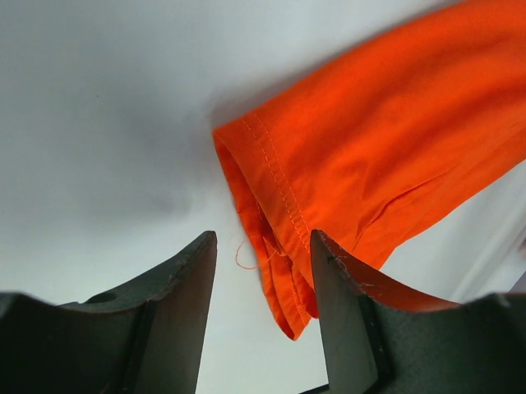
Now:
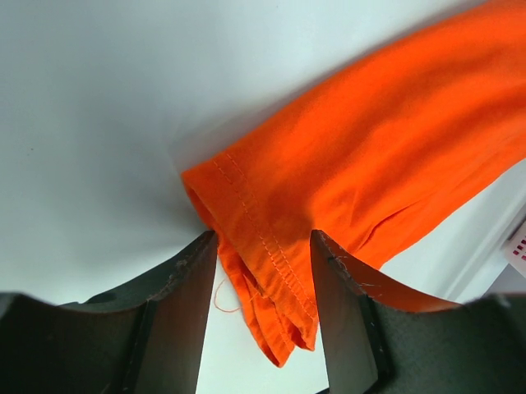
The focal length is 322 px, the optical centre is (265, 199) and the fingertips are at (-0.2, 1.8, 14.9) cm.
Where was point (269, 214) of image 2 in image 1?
[288, 173]
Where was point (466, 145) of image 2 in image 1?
[475, 128]
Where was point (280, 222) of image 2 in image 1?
[299, 181]
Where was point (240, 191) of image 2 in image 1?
[264, 147]
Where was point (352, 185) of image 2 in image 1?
[365, 155]
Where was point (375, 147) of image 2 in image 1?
[385, 121]
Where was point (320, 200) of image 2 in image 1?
[335, 166]
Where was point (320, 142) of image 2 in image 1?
[334, 111]
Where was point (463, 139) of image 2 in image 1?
[472, 122]
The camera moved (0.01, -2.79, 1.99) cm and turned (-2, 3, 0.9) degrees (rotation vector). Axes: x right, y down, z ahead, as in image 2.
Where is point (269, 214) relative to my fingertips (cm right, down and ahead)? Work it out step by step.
Same point in image 1: (288, 173)
Lens distortion: small
Corrected for the turn = (288, 173) rotated by (2, -3, -0.9) degrees = (271, 161)
Shift in y = 161 - 214 = -53 px
Pixels from centre = 161 - 199 = -38 px
Depth = (focal length * move down - pixels from centre * move ahead) / shift = (322 * (-2.79) - (-38) * 1.99) / (-53) = (-898.38 - (-75.62)) / (-53) = -822.76 / (-53) = 15.5 cm
Right of the camera = (x - centre x) * depth / focal length = (269 - 265) * 15.5 / 322 = 0.2 cm
Down from the camera = (y - centre y) * depth / focal length = (214 - 199) * 15.5 / 322 = 0.7 cm
From the fingertips = (right, down, depth) - fingertips = (0.2, 0.7, 15.5) - (-0.2, 1.8, 14.9) = (0.4, -1.1, 0.6) cm
Is that point where the fingertips would close? maybe
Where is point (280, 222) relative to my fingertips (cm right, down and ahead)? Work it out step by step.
Same point in image 1: (299, 181)
Lens distortion: small
Corrected for the turn = (299, 181) rotated by (2, -3, -0.9) degrees = (282, 169)
Shift in y = 169 - 222 = -53 px
Pixels from centre = 169 - 199 = -30 px
Depth = (focal length * move down - pixels from centre * move ahead) / shift = (322 * (-2.79) - (-30) * 1.99) / (-53) = (-898.38 - (-59.7)) / (-53) = -838.68 / (-53) = 15.8 cm
Right of the camera = (x - centre x) * depth / focal length = (280 - 265) * 15.8 / 322 = 0.7 cm
Down from the camera = (y - centre y) * depth / focal length = (222 - 199) * 15.8 / 322 = 1.1 cm
From the fingertips = (right, down, depth) - fingertips = (0.7, 1.1, 15.8) - (-0.2, 1.8, 14.9) = (0.9, -0.7, 0.9) cm
Is that point where the fingertips would close? maybe
